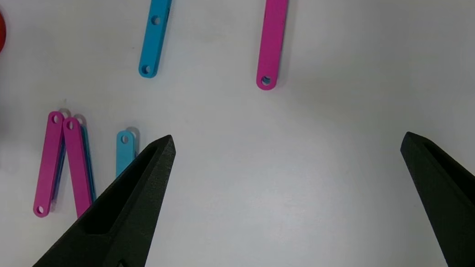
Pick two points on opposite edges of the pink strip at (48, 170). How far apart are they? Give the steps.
True size: about 12.9 cm
Endpoints: (41, 217), (58, 111)
Apparent size = sqrt((58 - 41)^2 + (217 - 111)^2) = 107 px
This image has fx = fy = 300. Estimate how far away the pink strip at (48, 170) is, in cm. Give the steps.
Distance from the camera = focal length * true size / apparent size = 300 * 12.9 / 107 = 36.2 cm
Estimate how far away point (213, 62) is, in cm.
30.1
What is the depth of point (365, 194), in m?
0.286
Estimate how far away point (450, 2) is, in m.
0.257
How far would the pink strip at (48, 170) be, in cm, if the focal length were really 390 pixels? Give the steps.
Distance from the camera = focal length * true size / apparent size = 390 * 12.9 / 107 = 47.0 cm
